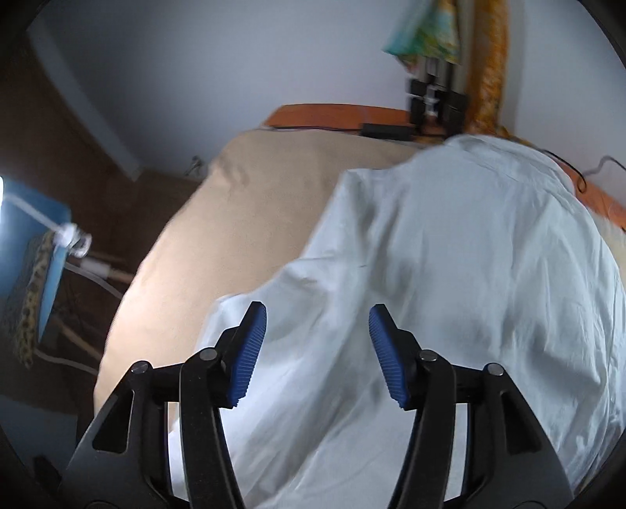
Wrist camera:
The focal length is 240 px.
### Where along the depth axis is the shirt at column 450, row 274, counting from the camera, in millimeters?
About 168 mm.

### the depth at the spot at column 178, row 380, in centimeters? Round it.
About 6 cm.

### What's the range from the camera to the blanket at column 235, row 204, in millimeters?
About 279 mm.

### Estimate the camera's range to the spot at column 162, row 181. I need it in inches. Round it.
About 41 in.

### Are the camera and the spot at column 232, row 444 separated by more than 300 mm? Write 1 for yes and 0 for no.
0

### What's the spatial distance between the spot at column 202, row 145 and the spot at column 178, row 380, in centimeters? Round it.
About 78 cm.

